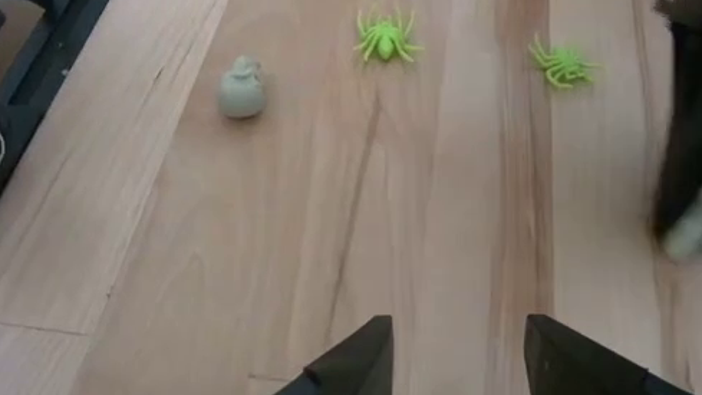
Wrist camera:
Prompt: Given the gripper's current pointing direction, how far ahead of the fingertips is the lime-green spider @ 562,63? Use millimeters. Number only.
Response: 124

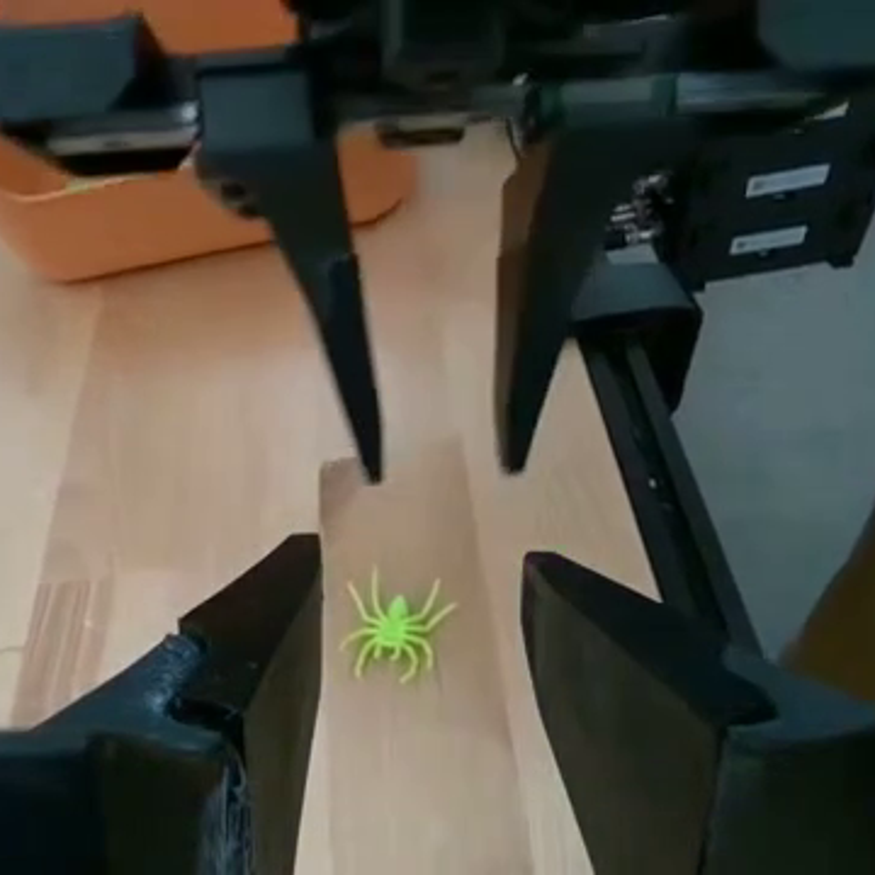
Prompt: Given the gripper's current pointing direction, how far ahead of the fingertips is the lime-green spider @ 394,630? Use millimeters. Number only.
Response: 89

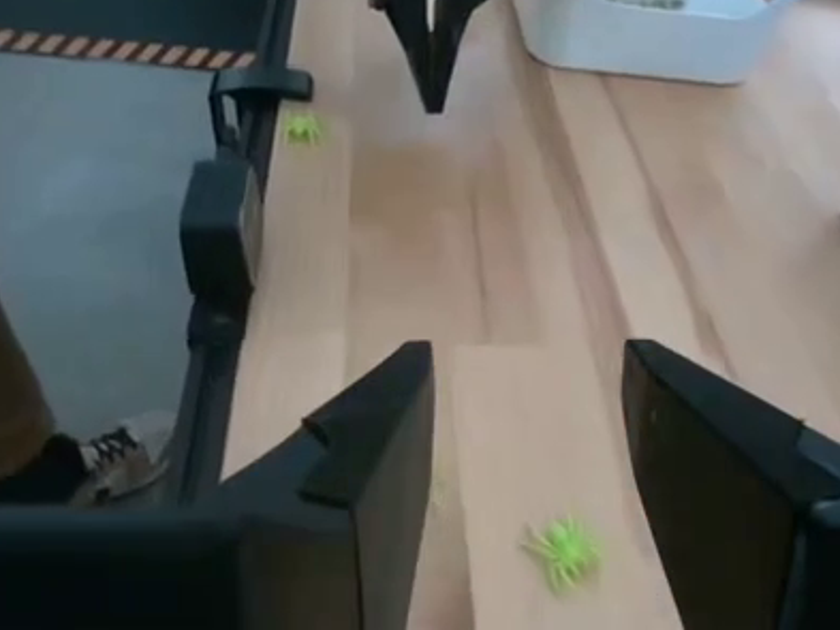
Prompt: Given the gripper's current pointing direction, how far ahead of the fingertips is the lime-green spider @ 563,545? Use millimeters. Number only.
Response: 124

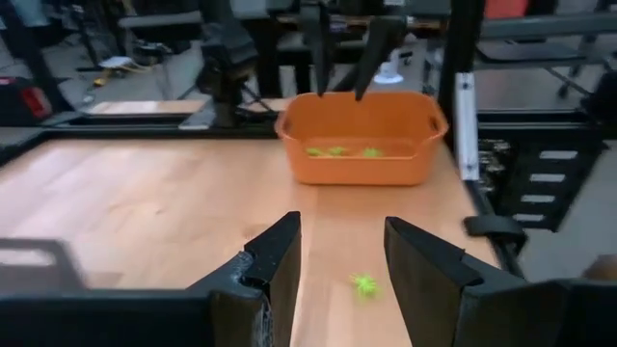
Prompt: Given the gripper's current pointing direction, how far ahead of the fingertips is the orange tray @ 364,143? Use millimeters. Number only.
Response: 389

